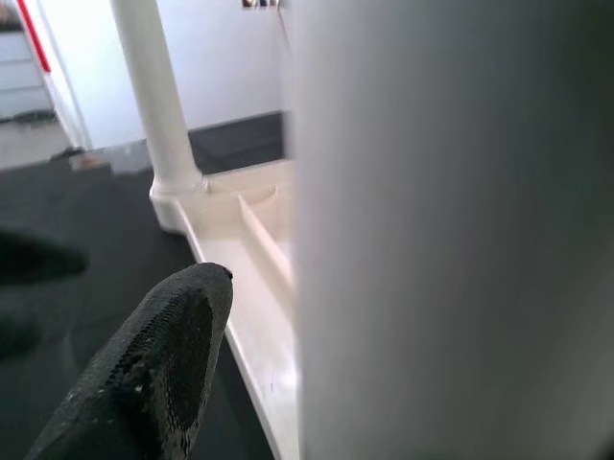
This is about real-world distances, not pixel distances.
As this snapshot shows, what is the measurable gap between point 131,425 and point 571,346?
7.3 cm

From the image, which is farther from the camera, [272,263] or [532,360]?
[272,263]

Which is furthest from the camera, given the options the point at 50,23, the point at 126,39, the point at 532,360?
the point at 50,23

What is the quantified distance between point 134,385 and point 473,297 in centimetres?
5.6

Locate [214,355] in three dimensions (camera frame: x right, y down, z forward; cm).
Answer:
(-2.1, 2.9, 8.7)

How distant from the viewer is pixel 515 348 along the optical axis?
6.6 centimetres

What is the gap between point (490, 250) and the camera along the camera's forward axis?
5.7cm

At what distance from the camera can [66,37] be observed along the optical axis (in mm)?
871

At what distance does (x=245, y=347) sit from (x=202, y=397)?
0.196 m

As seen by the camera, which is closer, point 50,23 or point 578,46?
point 578,46

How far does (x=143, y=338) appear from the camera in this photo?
67mm

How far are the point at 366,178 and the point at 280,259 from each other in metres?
0.270

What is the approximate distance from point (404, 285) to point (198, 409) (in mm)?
46

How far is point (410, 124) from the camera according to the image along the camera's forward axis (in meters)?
0.057

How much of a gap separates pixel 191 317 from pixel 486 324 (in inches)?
2.05

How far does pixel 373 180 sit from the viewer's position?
0.207 ft

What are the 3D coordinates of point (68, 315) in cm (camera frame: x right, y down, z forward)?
(-20.4, 7.6, 33.3)

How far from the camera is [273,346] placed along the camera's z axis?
26.5 centimetres

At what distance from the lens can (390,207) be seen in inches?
2.48

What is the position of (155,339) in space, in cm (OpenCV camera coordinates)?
(-2.6, 1.9, 6.7)

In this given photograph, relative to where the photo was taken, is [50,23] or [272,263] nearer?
[272,263]

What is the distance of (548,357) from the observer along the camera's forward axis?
6.7 cm

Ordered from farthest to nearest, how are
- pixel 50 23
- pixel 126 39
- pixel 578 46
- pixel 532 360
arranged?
1. pixel 50 23
2. pixel 126 39
3. pixel 532 360
4. pixel 578 46
